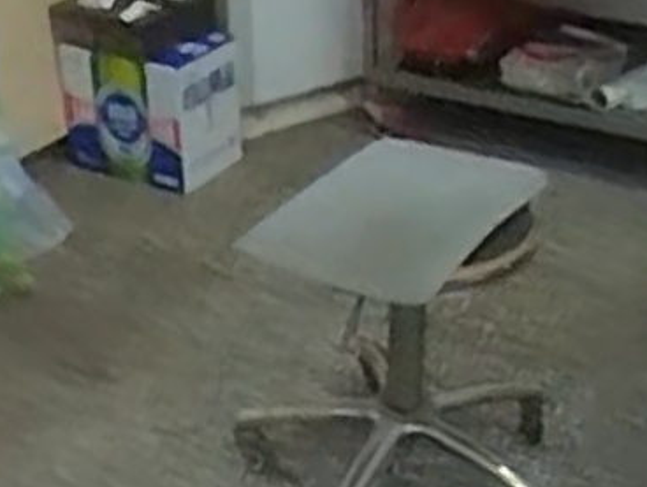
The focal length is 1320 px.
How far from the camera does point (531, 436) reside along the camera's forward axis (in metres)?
1.85

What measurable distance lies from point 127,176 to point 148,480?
94.5 centimetres

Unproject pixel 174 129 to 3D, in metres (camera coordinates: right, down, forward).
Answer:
(-0.293, -0.225, 2.639)

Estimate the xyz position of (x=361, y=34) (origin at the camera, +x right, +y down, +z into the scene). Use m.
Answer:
(0.084, -0.462, 2.941)

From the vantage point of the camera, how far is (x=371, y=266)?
155.8 cm

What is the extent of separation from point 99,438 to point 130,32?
102.3cm

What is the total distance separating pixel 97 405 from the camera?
202.9 centimetres

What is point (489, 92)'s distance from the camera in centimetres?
277.4

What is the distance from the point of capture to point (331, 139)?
115.79 inches

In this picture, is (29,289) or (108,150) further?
(108,150)

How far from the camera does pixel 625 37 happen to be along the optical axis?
9.043ft

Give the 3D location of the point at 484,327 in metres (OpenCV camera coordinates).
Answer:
(0.265, 0.139, 2.165)

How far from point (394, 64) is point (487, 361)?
102.7 centimetres

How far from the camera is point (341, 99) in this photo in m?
2.95

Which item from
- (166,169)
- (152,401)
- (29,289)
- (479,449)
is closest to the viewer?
(479,449)

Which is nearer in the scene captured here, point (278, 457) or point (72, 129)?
point (278, 457)

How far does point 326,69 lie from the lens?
9.632 feet

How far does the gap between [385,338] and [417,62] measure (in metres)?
1.07

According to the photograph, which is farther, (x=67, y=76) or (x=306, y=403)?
(x=67, y=76)

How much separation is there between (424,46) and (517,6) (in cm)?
24.4

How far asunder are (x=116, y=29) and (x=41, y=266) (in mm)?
566

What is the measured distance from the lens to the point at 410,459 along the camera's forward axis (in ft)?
6.01

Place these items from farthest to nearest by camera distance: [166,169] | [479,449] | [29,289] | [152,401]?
1. [166,169]
2. [29,289]
3. [152,401]
4. [479,449]
